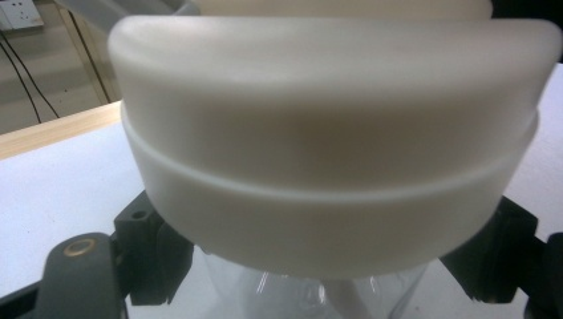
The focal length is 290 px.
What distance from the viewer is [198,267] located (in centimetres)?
14.2

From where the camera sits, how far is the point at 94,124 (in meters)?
0.30

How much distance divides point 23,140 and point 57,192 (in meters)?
0.15

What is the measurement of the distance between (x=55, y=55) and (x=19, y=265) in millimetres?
1229

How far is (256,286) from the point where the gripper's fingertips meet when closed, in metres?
0.05

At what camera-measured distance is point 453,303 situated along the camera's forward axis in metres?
0.12

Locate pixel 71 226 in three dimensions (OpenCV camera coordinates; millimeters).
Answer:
(-123, 39, 166)

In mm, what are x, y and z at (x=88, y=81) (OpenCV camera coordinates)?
(-791, -319, 1169)

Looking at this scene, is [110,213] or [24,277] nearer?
[24,277]

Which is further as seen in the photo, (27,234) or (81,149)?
(81,149)

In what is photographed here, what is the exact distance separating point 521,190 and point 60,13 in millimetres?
1374

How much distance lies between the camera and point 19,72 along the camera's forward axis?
992 millimetres

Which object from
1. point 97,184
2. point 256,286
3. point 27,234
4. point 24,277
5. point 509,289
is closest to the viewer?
point 509,289

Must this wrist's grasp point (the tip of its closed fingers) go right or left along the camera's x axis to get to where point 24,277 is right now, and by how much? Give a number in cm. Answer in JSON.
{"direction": "left", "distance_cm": 13.5}

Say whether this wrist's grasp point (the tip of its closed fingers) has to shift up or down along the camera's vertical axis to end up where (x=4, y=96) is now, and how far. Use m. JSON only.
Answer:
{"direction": "up", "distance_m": 0.228}

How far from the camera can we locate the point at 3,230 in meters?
0.17

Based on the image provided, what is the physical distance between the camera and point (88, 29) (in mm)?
1098

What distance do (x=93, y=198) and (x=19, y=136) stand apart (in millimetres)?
185

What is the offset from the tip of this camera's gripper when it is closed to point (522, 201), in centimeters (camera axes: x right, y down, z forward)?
(13.3, 1.7, 5.6)

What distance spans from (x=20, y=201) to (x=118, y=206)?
0.222ft

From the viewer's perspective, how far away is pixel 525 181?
182 millimetres

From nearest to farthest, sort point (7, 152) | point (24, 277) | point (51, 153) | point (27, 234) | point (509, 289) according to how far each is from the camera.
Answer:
point (509, 289) → point (24, 277) → point (27, 234) → point (51, 153) → point (7, 152)

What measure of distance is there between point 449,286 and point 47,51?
53.90 inches

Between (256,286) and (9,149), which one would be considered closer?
(256,286)

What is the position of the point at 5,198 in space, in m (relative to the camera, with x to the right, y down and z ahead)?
(-0.180, 0.025, 0.187)

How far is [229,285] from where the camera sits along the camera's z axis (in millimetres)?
127

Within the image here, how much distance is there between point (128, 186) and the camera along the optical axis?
192 mm
